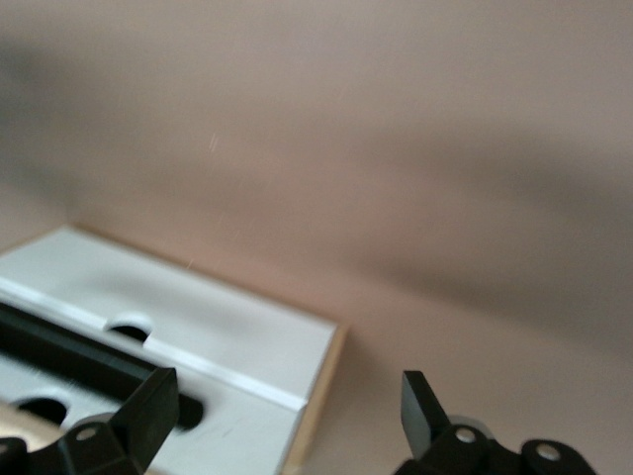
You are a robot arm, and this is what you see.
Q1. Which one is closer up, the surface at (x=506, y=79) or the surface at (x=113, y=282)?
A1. the surface at (x=506, y=79)

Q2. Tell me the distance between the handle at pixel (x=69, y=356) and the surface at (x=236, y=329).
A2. approximately 5.0 in

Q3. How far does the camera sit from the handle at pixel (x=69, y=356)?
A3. approximately 10.9 in

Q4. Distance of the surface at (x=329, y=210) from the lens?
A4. approximately 13.3 in

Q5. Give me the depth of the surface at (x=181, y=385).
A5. approximately 11.0 in

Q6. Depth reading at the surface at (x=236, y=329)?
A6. approximately 13.5 in

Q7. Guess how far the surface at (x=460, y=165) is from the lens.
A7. approximately 11.5 in

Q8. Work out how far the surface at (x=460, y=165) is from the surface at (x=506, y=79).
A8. approximately 2.6 in

